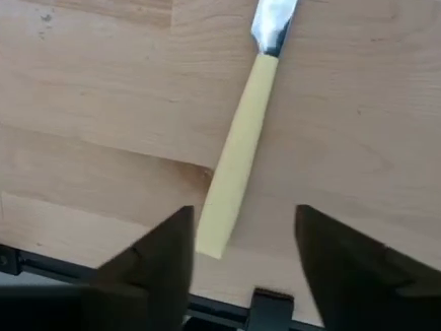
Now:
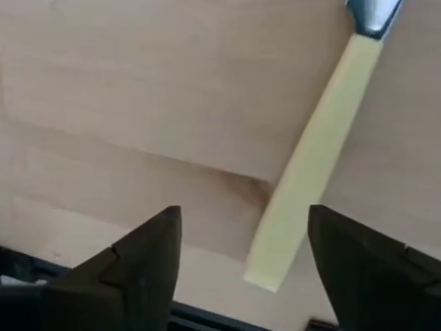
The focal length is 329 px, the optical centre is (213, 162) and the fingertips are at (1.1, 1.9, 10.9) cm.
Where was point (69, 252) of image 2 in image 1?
[49, 242]
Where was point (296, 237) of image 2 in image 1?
[232, 212]
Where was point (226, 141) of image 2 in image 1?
[175, 136]
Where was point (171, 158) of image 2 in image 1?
[135, 153]
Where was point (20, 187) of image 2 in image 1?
[9, 183]
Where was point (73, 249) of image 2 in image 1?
[54, 239]
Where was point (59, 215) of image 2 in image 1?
[42, 208]
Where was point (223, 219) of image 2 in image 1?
[177, 202]
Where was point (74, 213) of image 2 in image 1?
[56, 205]
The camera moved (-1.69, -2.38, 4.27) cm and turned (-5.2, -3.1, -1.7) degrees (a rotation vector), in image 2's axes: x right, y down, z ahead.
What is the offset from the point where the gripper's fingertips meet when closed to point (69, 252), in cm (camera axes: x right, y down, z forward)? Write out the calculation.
Match in image 1: (49, 242)
Lens distortion: small
Without the rotation = (49, 242) rotated by (5.2, 3.1, 1.7) degrees = (71, 205)
Disparity in y = 205 - 252 = -47 px
Pixels from centre = 205 - 162 = 43 px
Depth = (focal length · move down - pixels from centre · move ahead) / disparity = (329 · (-2.38) - 43 · 4.27) / (-47) = (-783.02 - 183.61) / (-47) = -966.63 / (-47) = 20.6 cm
Right of the camera = (x - centre x) · depth / focal length = (69 - 213) · 20.6 / 329 = -9.0 cm
Down from the camera = (y - centre y) · depth / focal length = (252 - 162) · 20.6 / 329 = 5.6 cm
Offset = (right, down, depth) - fingertips = (-9.0, 5.6, 20.6) - (1.1, 1.9, 10.9) = (-10.1, 3.7, 9.7) cm
Between the fingers? no
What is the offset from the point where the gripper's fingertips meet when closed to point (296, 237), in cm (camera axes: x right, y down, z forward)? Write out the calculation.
Match in image 1: (232, 212)
Lens distortion: small
Without the rotation = (232, 212) rotated by (5.2, 3.1, 1.7) degrees = (249, 183)
Disparity in y = 183 - 237 = -54 px
Pixels from centre = 183 - 162 = 21 px
Depth = (focal length · move down - pixels from centre · move ahead) / disparity = (329 · (-2.38) - 21 · 4.27) / (-54) = (-783.02 - 89.67) / (-54) = -872.69 / (-54) = 16.2 cm
Right of the camera = (x - centre x) · depth / focal length = (296 - 213) · 16.2 / 329 = 4.1 cm
Down from the camera = (y - centre y) · depth / focal length = (237 - 162) · 16.2 / 329 = 3.7 cm
Offset = (right, down, depth) - fingertips = (4.1, 3.7, 16.2) - (1.1, 1.9, 10.9) = (3.0, 1.8, 5.3) cm
Between the fingers? no
